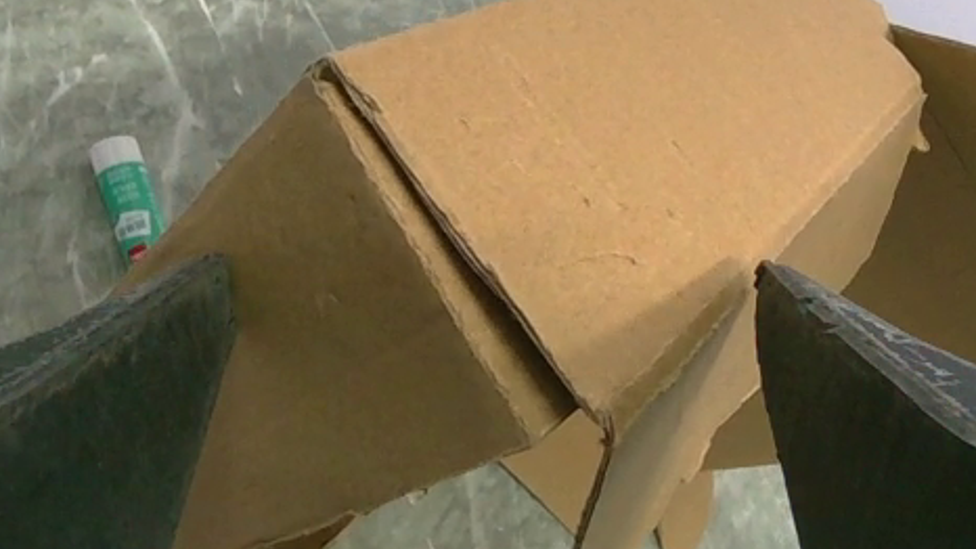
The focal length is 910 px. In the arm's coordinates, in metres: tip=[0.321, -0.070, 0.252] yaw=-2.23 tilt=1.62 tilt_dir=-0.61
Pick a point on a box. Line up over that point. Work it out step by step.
Box: at (505, 202)
Where the gripper would land: (488, 277)
Offset right in the image ≈ -0.011 m
Offset up in the image ≈ -0.001 m
Image right, in the arm's axes = (cos(yaw), sin(yaw)) = (cos(-2.23), sin(-2.23)) = (-0.612, -0.790)
Image up, in the arm's axes = (-sin(yaw), cos(yaw)) = (0.790, -0.612)
Move = offset right · image right + offset up · image up = -0.011 · (-0.612, -0.790) + (-0.001) · (0.790, -0.612) = (0.006, 0.009) m
Target = tip + move = (0.321, -0.070) + (0.006, 0.009) = (0.327, -0.061) m
Length of the move = √(0.006² + 0.009²) = 0.011 m
Lined up before moving (within 0.02 m)? 0.011 < 0.02, so yes
